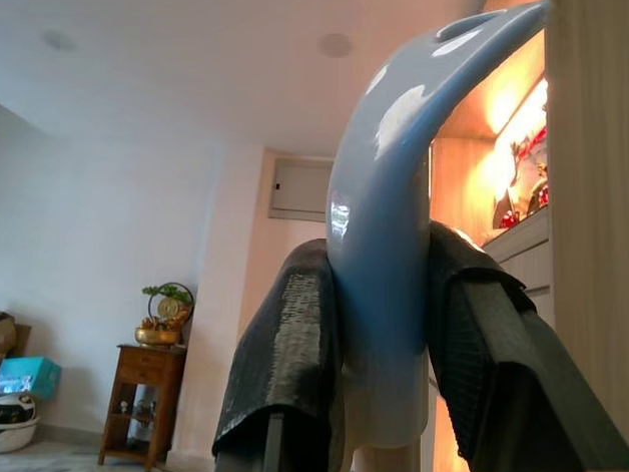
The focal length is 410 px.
**distance from camera to pixel 626,60?**
Approximately 844 mm

**distance from camera to pixel 405,319?**
Approximately 79 mm

**distance from camera to pixel 590,123?**
Approximately 836 mm

**distance from camera to pixel 415,259?**
Approximately 74 mm

**distance from camera to pixel 403,271?**
Approximately 74 mm

**distance from camera to pixel 401,329?**
Approximately 79 mm

